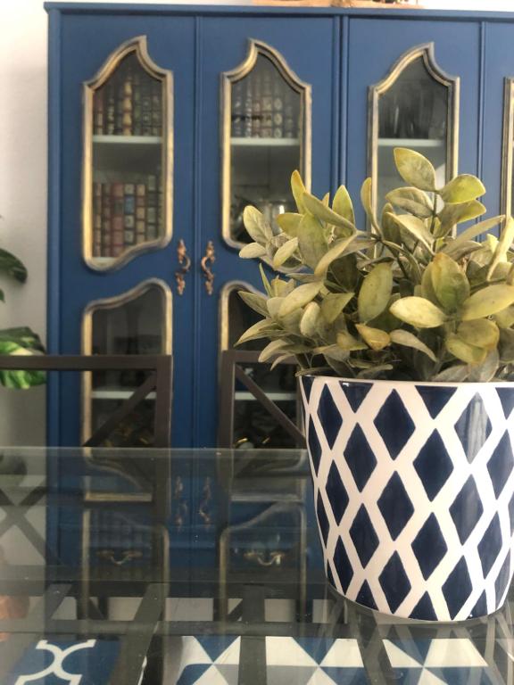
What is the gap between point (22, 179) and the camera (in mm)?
2154

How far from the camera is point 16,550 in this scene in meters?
0.52

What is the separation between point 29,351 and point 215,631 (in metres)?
1.56

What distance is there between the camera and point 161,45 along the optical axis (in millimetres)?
1760

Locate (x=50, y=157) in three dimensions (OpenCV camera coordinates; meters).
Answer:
(-0.59, -0.53, 1.76)

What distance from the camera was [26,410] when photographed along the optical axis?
2.18 metres

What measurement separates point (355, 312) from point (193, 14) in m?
1.64

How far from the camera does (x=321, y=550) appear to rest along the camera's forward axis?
20.4 inches

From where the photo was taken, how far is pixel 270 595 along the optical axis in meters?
0.44

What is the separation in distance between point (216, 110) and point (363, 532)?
5.29ft

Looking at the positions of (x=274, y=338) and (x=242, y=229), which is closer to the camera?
(x=274, y=338)

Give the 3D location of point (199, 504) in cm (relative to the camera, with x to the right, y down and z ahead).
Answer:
(-6, 17, 67)

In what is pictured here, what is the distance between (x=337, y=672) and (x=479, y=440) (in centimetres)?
15

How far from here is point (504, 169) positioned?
5.88 feet

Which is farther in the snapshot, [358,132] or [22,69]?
[22,69]

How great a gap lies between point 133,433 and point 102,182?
739 millimetres

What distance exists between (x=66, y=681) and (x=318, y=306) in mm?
249

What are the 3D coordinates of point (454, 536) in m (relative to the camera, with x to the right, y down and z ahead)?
(0.12, 0.12, 0.37)

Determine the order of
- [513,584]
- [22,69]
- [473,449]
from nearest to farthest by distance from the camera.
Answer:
1. [473,449]
2. [513,584]
3. [22,69]

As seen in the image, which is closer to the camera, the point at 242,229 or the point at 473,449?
the point at 473,449

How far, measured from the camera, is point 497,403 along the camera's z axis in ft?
1.20

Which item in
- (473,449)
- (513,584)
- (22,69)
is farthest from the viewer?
(22,69)

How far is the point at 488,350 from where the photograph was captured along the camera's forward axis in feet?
1.07
